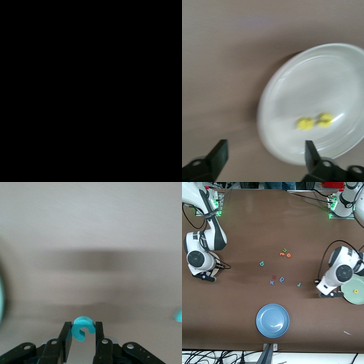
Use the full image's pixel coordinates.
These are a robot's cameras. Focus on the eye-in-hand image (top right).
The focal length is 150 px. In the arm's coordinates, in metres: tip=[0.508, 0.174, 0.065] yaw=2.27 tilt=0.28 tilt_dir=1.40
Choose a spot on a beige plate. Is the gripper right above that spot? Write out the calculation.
Beige plate: at (280, 94)
Going straight down, the gripper lands at: (263, 123)
Offset right in the picture: about 0.027 m
Offset up in the picture: about 0.037 m
Picture right, in the arm's axes = (cos(yaw), sin(yaw)) = (cos(2.27), sin(2.27)) = (-0.644, 0.765)
Picture up, in the arm's axes = (-sin(yaw), cos(yaw)) = (-0.765, -0.644)
Move = offset right * picture right + offset up * picture up = 0.027 * (-0.644, 0.765) + 0.037 * (-0.765, -0.644) = (-0.046, -0.003) m
Target = tip + move = (0.508, 0.174) + (-0.046, -0.003) = (0.462, 0.171) m
Distance to move = sqrt((-0.046)^2 + (-0.003)^2) = 0.046 m
Lined up (within 0.02 m)? 0.046 >= 0.02, so no
